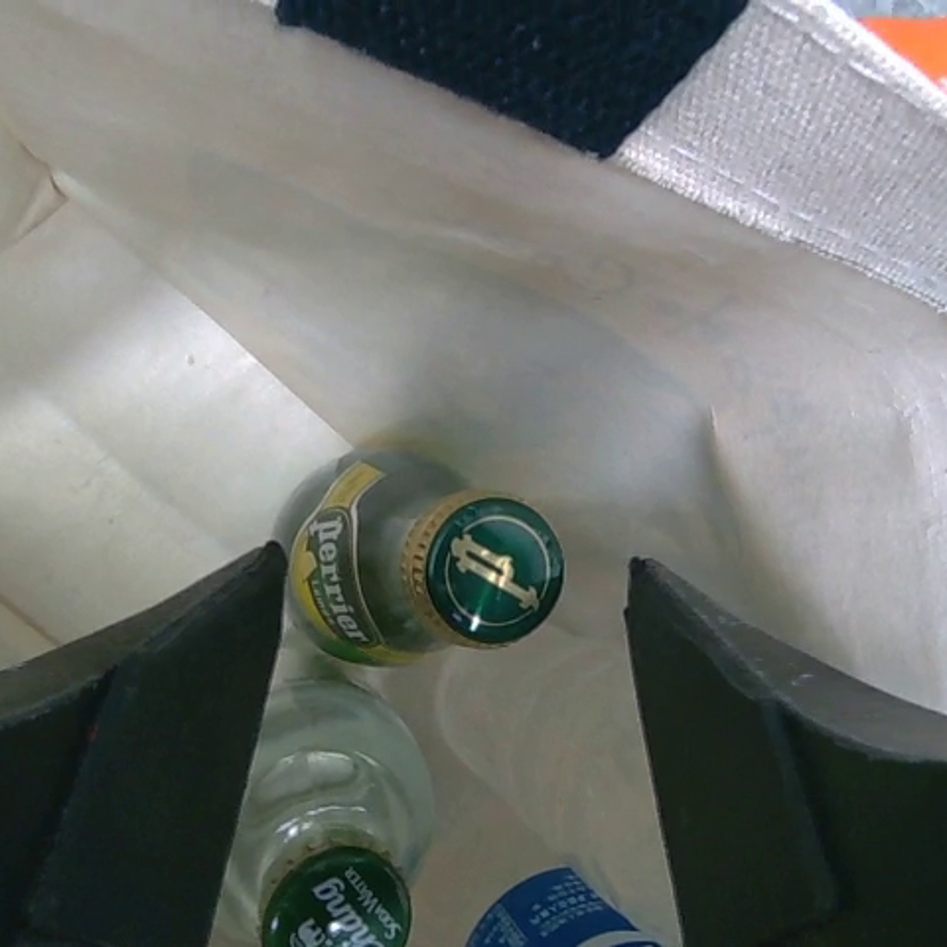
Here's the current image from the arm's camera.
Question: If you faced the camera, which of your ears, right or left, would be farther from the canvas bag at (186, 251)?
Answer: left

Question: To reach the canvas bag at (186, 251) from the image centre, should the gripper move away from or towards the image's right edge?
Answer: away from

